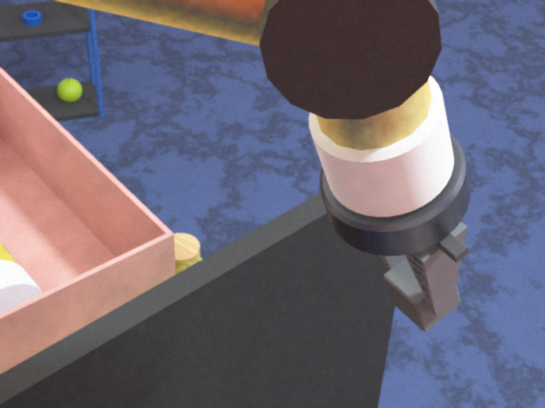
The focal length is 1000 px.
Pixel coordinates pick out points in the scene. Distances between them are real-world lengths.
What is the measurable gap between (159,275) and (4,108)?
0.360m

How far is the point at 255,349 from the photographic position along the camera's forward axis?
2.527 ft

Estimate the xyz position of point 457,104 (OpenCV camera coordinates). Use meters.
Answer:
(0.557, -0.299, 3.008)

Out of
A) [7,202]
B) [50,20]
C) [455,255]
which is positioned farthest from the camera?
[50,20]

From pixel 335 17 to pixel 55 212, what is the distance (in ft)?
2.718

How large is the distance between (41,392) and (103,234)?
51.5 centimetres

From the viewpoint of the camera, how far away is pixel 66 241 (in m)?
1.137

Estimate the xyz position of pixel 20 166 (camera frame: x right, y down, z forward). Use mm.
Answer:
(-311, -47, 1237)

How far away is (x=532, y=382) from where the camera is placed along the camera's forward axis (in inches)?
86.89

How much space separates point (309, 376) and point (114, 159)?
1.968 metres

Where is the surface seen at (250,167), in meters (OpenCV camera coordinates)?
(-0.060, -0.099, 2.743)

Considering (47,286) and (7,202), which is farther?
(7,202)

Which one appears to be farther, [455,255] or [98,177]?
[98,177]

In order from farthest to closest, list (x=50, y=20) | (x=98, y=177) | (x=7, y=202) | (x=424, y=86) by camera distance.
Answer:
(x=50, y=20) → (x=7, y=202) → (x=98, y=177) → (x=424, y=86)

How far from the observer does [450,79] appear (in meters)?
3.111

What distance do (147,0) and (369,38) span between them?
9.5 cm

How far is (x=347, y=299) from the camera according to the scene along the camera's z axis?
0.832m

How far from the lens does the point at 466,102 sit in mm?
3020

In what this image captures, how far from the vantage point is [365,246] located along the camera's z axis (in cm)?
52.5

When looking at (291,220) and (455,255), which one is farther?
(291,220)

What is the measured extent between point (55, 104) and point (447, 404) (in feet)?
4.770

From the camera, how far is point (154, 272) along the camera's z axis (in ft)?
3.262

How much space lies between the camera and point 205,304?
2.264 ft
